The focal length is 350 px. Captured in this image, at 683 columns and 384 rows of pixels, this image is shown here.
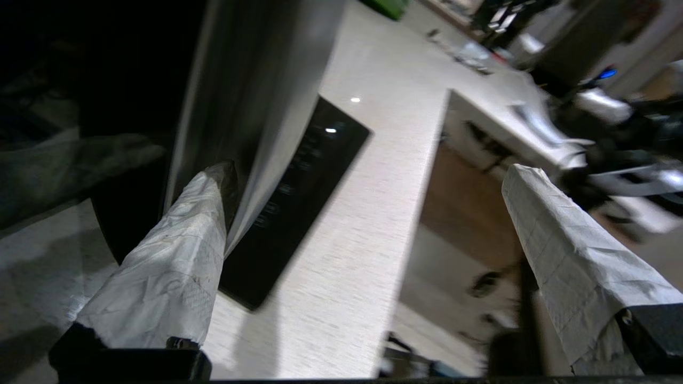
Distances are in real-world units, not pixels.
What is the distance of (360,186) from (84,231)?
264 millimetres

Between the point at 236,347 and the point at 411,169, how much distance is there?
0.330 m

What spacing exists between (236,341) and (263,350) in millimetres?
20

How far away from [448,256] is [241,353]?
1.541 meters

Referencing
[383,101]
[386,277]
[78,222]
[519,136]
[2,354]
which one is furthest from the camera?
[519,136]

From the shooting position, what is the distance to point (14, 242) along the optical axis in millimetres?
203

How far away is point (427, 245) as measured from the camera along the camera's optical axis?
5.360ft

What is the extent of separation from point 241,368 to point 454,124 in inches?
29.46

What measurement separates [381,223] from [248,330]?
0.189 meters

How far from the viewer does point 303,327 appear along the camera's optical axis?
0.263m

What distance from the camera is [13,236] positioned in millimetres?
204

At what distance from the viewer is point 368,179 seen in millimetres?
422

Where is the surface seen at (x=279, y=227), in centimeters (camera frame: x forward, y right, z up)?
(30.5, -5.6, -2.7)

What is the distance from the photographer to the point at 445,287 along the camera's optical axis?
4.968 ft

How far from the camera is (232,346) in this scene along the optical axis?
0.752ft

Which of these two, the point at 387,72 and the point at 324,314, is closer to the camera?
the point at 324,314

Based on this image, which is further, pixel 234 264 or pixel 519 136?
pixel 519 136

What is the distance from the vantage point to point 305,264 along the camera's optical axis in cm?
29.9

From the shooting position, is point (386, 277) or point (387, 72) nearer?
point (386, 277)

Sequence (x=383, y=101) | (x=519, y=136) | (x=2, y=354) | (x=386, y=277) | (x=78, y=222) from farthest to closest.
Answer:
(x=519, y=136) > (x=383, y=101) > (x=386, y=277) > (x=78, y=222) > (x=2, y=354)

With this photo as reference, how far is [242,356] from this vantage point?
229 mm

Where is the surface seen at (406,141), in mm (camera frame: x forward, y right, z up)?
(527, 95, 83)

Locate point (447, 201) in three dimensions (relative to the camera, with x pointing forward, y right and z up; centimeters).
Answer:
(191.1, 57.3, -2.7)
